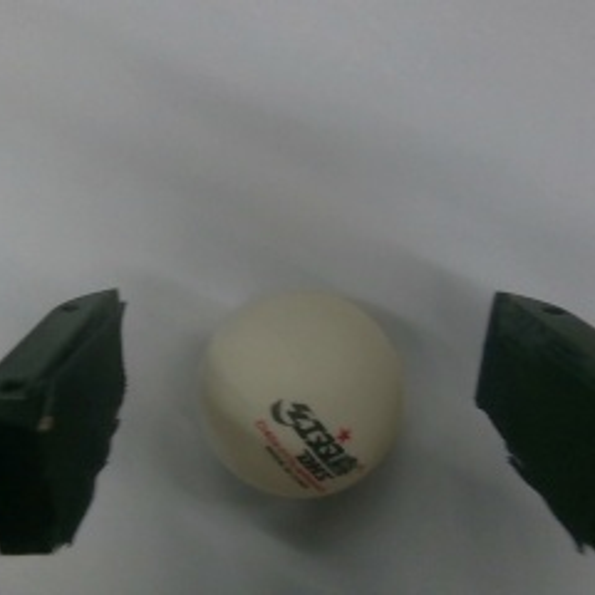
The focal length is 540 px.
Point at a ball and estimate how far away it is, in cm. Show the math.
Position in the image: (303, 387)
Endpoints: (302, 293), (302, 497)
Span in the image = 497 − 293 = 204 px
Actual span ≈ 3.7 cm
Distance = focal length × actual span ÷ span in the image = 540 × 3.7 ÷ 204 = 9.8 cm
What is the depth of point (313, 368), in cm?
9.1
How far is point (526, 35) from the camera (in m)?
0.16
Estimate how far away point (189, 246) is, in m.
0.14
